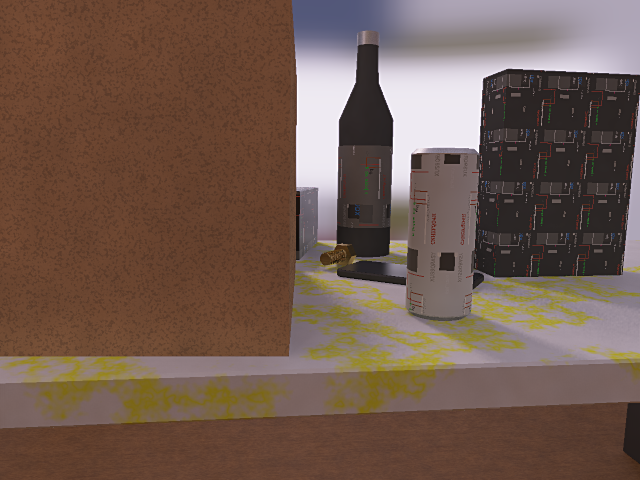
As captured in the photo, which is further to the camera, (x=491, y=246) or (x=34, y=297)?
(x=491, y=246)

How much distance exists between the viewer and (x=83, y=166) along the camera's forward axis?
0.295 metres

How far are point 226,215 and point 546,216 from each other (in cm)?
40.4

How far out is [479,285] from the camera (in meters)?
0.523

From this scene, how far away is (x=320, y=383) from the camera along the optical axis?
29.6 cm

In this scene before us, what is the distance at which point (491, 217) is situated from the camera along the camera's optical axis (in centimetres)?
56.9

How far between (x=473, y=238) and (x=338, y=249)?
0.246 meters

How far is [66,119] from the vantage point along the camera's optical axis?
291 millimetres

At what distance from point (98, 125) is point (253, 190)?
9.7 centimetres

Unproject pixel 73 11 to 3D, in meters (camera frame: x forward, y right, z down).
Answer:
(0.284, -0.139, -0.129)

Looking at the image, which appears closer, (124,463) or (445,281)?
(445,281)

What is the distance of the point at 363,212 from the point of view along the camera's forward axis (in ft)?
2.223

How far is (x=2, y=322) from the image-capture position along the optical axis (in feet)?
1.004

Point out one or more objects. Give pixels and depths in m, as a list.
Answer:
- box (555, 172): 0.557 m
- can (441, 232): 0.383 m

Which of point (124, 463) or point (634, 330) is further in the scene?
point (124, 463)

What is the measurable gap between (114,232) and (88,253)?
2.0 cm

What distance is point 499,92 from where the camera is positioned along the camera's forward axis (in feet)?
1.803

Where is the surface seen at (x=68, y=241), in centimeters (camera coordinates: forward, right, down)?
(30.1, -15.0, 0.1)
